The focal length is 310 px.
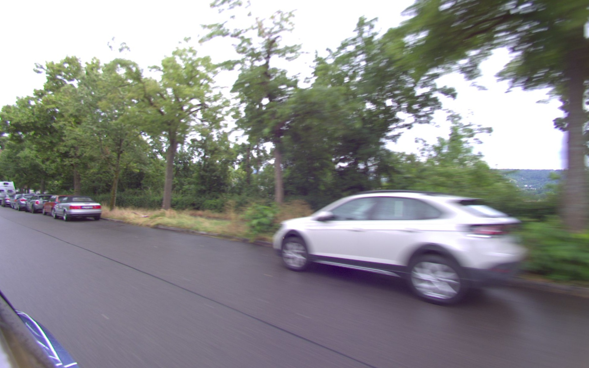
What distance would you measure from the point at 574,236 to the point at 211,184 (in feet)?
66.7

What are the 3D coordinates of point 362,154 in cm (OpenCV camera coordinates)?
(259, -108, 1173)

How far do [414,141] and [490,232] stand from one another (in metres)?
16.4

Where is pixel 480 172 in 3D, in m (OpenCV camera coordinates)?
(7.27, -0.43, 12.17)

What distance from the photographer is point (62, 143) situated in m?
24.3

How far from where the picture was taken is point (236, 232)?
405 inches

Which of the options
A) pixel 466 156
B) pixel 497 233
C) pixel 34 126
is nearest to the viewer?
pixel 497 233

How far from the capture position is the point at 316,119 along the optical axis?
9674 mm

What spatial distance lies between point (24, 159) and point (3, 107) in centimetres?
822

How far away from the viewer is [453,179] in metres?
12.1

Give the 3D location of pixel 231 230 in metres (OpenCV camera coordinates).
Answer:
(-2.20, 1.58, 10.86)

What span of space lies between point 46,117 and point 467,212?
30406 mm

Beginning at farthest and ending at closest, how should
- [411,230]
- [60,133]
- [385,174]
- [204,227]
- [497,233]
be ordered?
[60,133] > [385,174] > [204,227] > [411,230] > [497,233]

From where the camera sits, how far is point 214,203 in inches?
753

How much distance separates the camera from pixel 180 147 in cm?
1810

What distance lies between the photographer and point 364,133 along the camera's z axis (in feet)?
36.9

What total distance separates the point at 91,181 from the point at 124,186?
22.8 feet

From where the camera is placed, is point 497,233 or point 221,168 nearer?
point 497,233

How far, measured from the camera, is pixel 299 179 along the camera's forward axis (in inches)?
601

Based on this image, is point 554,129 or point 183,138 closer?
point 183,138

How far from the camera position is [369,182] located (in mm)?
12680

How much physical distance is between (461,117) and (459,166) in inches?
168
